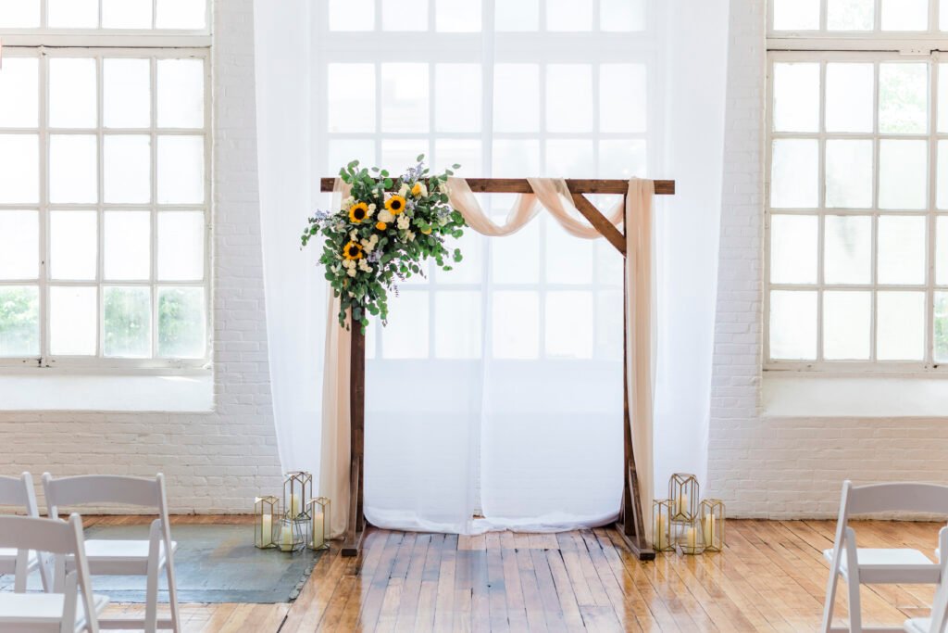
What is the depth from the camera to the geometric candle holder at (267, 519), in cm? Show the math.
Edge pixels: (266, 496), (267, 548)
Actual size parallel to the image plane ≈ 29.2 cm
Size in pixels = √((267 - 266)² + (548 - 496)²) = 52 px
Focal length ≈ 910 px
Distance from the camera = focal length × actual size / size in pixels = 910 × 29.2 / 52 = 511.0 cm
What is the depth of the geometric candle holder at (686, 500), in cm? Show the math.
Edge pixels: (684, 473), (684, 522)
Actual size parallel to the image plane ≈ 28.1 cm
Size in pixels = 522 - 473 = 49 px
Distance from the camera = focal length × actual size / size in pixels = 910 × 28.1 / 49 = 521.9 cm
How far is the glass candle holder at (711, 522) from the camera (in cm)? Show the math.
Edge pixels: (712, 499), (712, 551)
Actual size parallel to the image plane ≈ 29.6 cm
Size in pixels = 551 - 499 = 52 px
Distance from the camera = focal length × actual size / size in pixels = 910 × 29.6 / 52 = 518.0 cm
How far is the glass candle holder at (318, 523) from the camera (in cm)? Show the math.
Edge pixels: (320, 496), (318, 550)
Actual size parallel to the image plane ≈ 29.4 cm
Size in pixels = √((320 - 318)² + (550 - 496)²) = 54 px
Distance from the camera = focal length × actual size / size in pixels = 910 × 29.4 / 54 = 495.4 cm
